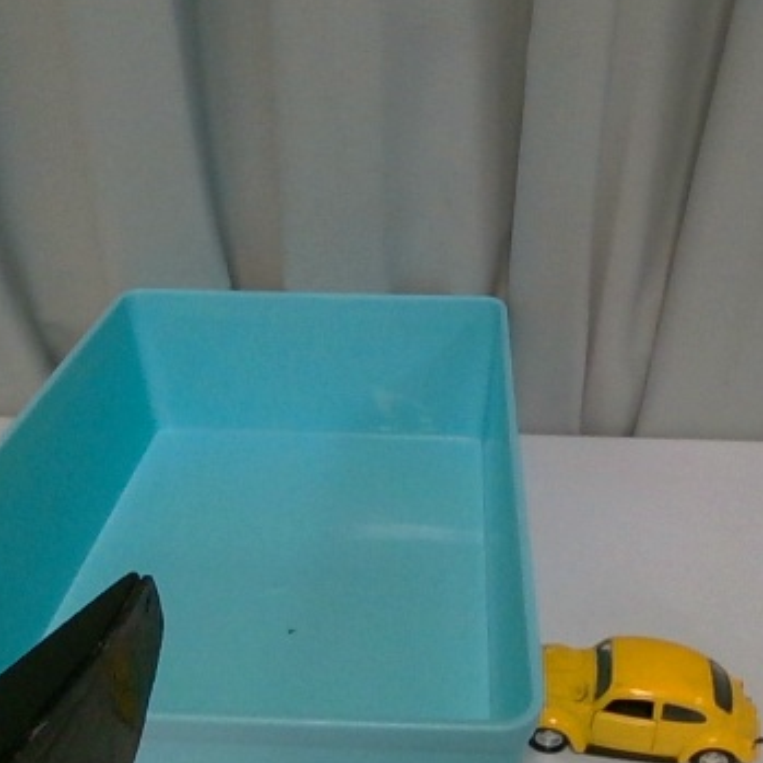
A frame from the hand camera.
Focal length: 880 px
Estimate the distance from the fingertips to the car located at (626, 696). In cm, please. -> 28.5 centimetres
